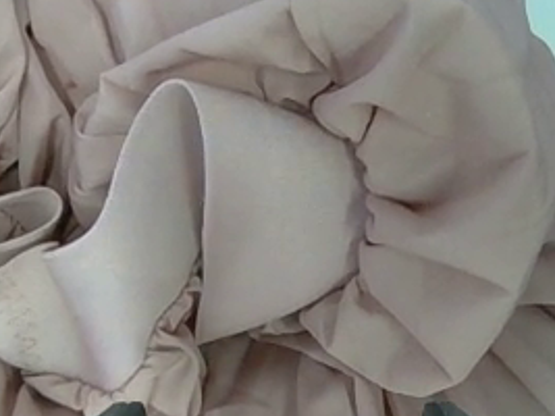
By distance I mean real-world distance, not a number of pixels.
[request] I want to know how far pixel (383, 294) is from pixel (3, 308). Tell me briefly.
[reply] The 3D distance between pixel (383, 294) and pixel (3, 308) comes to 112 millimeters.
[request] I'm wondering how far pixel (40, 367) is from pixel (25, 298). Tell me briefly.
[reply] The Euclidean distance from pixel (25, 298) to pixel (40, 367) measures 24 millimeters.
[request] What's the distance to pixel (25, 298) from the camera position? Tell me briefly.
[reply] Measured from the camera, pixel (25, 298) is 256 millimeters away.
[request] What's the camera depth reading for pixel (165, 377)? Tell me briefly.
[reply] Pixel (165, 377) lies at roughly 247 millimeters from the camera.
